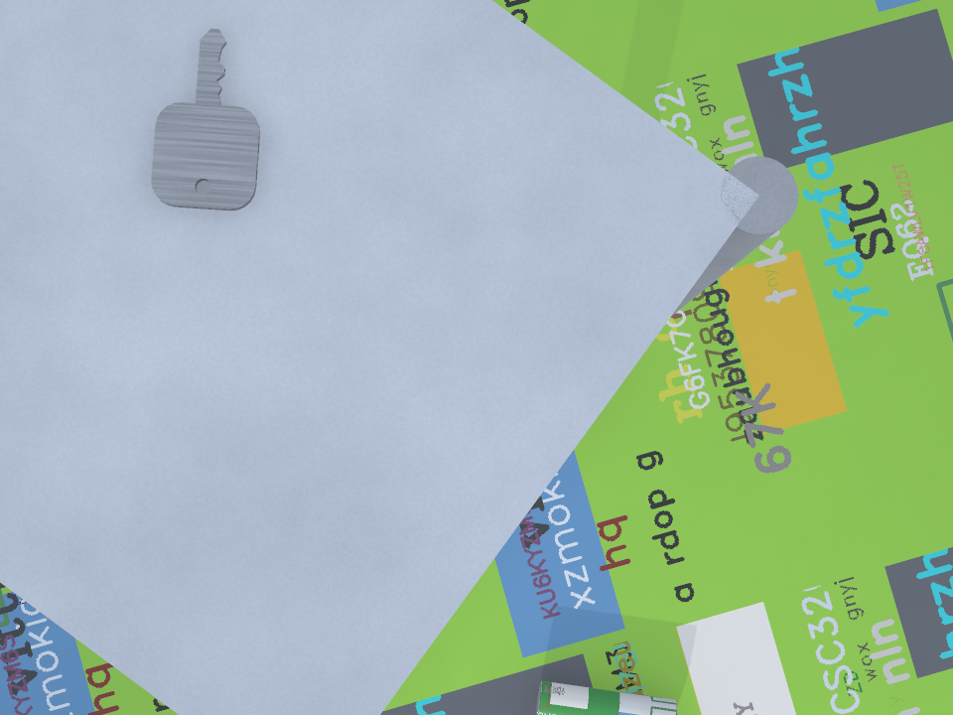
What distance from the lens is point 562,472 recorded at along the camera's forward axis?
1.18 meters

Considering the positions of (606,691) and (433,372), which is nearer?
(433,372)

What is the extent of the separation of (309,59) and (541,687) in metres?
0.63

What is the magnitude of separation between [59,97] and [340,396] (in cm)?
10.4

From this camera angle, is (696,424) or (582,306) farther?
(696,424)

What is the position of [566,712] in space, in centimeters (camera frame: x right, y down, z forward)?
(4.6, 18.0, 114.9)

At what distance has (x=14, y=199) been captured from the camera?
573mm

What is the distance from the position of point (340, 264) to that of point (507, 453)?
0.209 feet

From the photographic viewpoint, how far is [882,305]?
3.897 ft

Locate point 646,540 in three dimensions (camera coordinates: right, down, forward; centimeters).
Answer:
(8.8, 9.5, 117.7)

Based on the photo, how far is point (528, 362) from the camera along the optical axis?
0.57 m

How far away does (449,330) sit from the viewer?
1.879ft

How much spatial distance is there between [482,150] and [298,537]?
108mm

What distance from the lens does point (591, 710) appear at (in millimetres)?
1149

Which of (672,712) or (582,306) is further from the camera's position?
(672,712)

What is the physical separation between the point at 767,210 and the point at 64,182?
0.18m

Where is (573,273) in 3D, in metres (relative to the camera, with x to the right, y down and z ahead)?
(0.025, -0.021, 0.574)

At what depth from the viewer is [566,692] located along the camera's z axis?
45.36 inches

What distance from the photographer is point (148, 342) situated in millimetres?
571

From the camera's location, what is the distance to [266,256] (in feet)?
1.88
